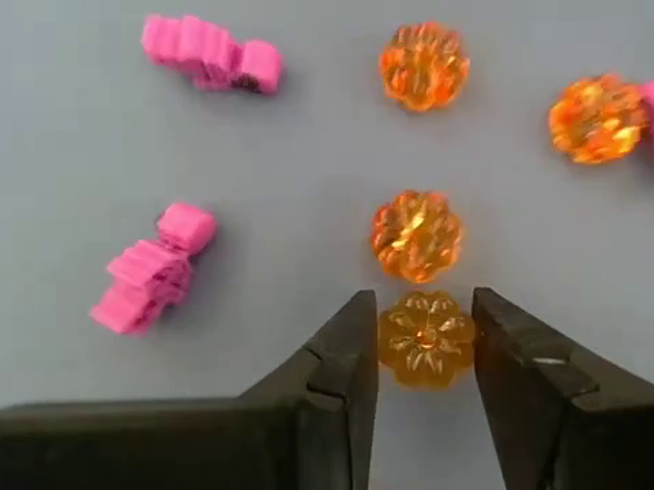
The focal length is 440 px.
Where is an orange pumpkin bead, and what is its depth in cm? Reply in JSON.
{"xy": [425, 338], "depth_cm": 9.7}
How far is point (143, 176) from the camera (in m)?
0.12
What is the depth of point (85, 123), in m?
0.12
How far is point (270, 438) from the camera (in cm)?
3.5
